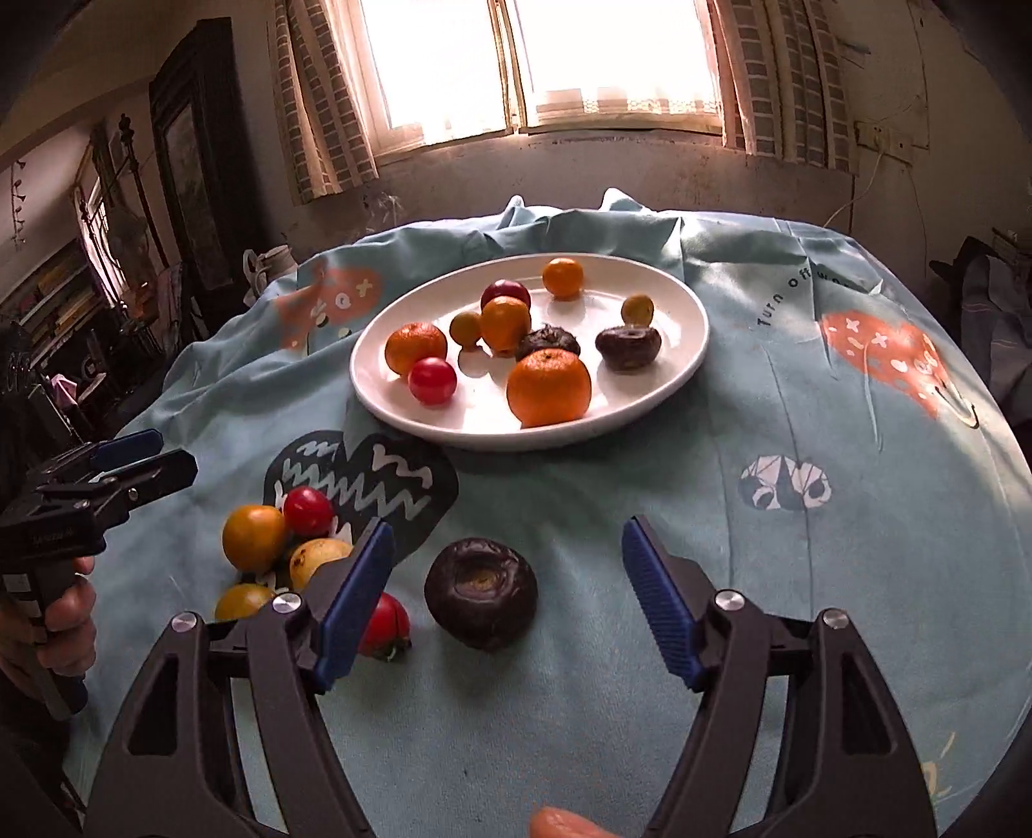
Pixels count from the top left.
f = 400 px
**Turn the image upside down: which of the dark brown fruit at (482, 589) or the mandarin at (549, 385) would now appear lower?
(A) the mandarin (B) the dark brown fruit**
A

**Sorting items by how far they are from the camera, farthest first, does the red tomato at (431, 380) come after the dark brown fruit at (482, 589)?
(A) no (B) yes**
A

